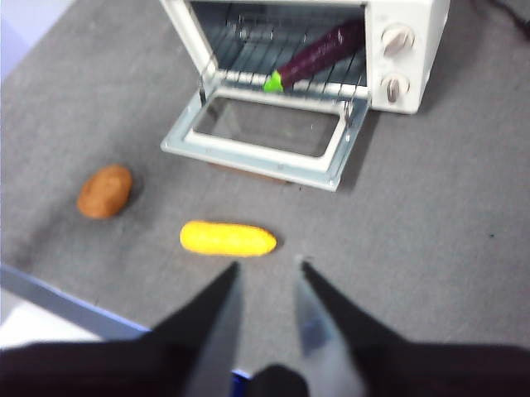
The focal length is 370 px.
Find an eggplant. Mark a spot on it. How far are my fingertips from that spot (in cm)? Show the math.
Where the fingertips would meet: at (271, 269), depth ≈ 13.4 cm
Eggplant: at (343, 40), depth ≈ 49.8 cm
Ahead = object depth − fingertip depth = 49.8 − 13.4 = 36.4 cm
Right of the fingertips ≈ 9.5 cm
Down from the fingertips ≈ -23.4 cm
Straight-line distance = √(ahead² + right² + down²) = √(36.4² + 9.5² + (-23.4)²) = 44.3 cm
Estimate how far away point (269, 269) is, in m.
0.495
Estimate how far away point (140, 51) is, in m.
0.785
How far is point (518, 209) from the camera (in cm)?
45.8
